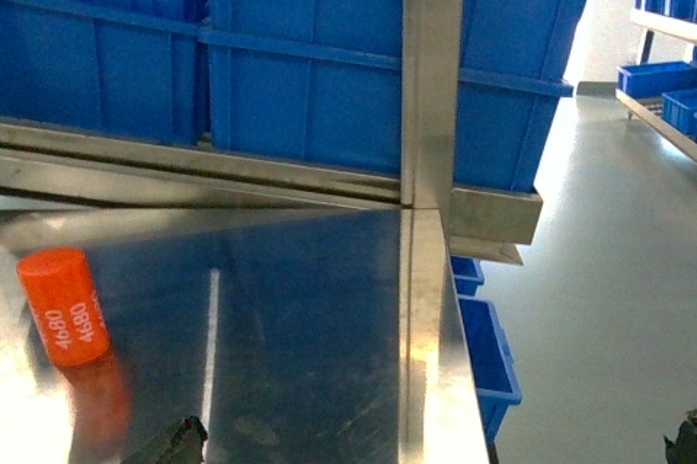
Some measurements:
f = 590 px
the capacitor left/right from fingers - left by 25 centimetres
the capacitor offset from fingertips along pointing direction - 30 centimetres
